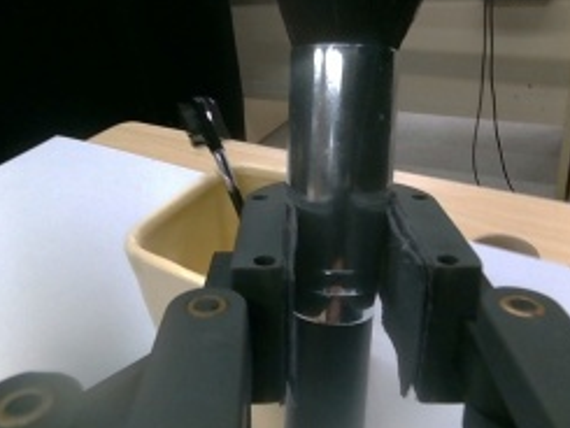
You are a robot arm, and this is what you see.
[request] Give the depth of the spot at pixel 22,305 relative to the camera. (Unit: centimeters)
[reply] I'd estimate 36.8 cm.
[request] For the shiny metal collar at 338,166 and the cup at 184,240, which is farther from the camera?
[reply] It would be the cup.
[request] Depth to the spot at pixel 433,12, please. (Unit: centimeters)
[reply] The spot at pixel 433,12 sits about 132.1 cm away.
[request] please estimate depth for the spot at pixel 266,117
(Unit: centimeters)
[reply] Maybe 202.7 cm.
[request] Say the depth of the spot at pixel 40,82. (Unit: centimeters)
[reply] That's 118.2 cm.
[request] Is the spot at pixel 77,275 farther from the camera than the spot at pixel 108,1? Return a boolean.
[reply] False
[request] how far away is the spot at pixel 145,282 from the camera in this shot
(Unit: centimeters)
[reply] 21.2 cm from the camera.
